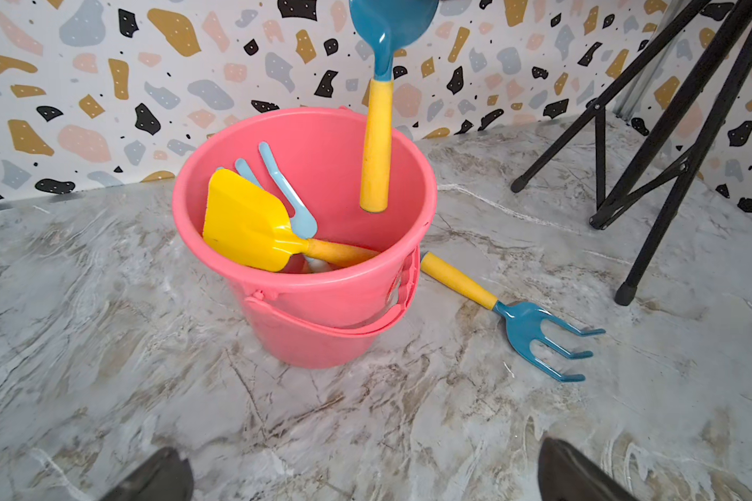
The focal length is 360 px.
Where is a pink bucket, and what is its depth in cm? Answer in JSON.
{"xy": [319, 317], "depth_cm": 26.8}
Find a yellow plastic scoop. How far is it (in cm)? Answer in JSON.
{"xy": [248, 233], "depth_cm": 30.4}
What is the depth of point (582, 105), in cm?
73.6
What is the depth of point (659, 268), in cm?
48.6
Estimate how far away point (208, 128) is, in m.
0.547
